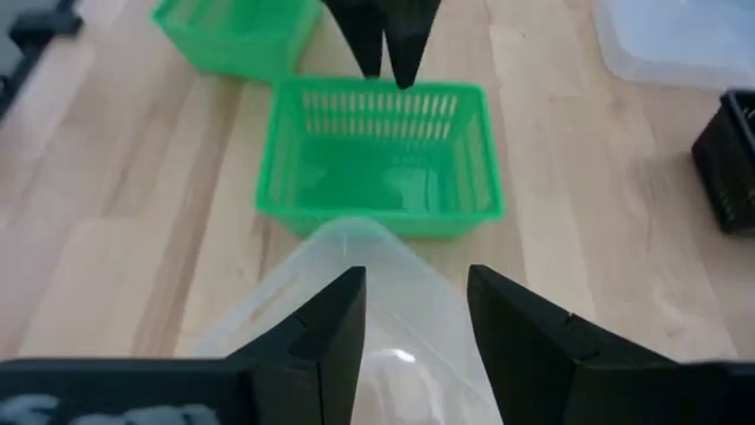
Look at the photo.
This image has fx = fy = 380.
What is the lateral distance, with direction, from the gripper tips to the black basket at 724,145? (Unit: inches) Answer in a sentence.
Measured left/right from the fingertips, the black basket at 724,145 sits 10.0 inches to the right.
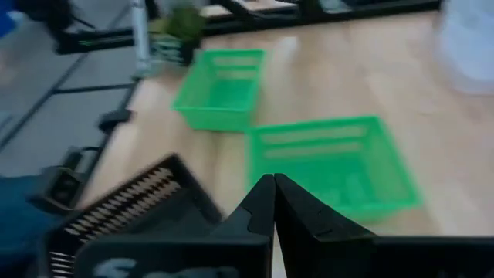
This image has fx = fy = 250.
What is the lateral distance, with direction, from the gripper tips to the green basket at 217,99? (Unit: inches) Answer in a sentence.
Measured left/right from the fingertips, the green basket at 217,99 sits 2.5 inches to the left.
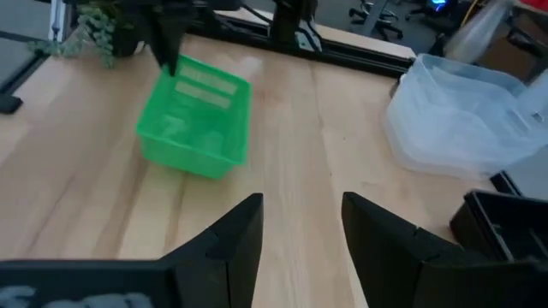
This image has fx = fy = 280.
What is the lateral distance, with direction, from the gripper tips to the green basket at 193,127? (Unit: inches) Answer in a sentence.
Measured left/right from the fingertips, the green basket at 193,127 sits 4.8 inches to the left.
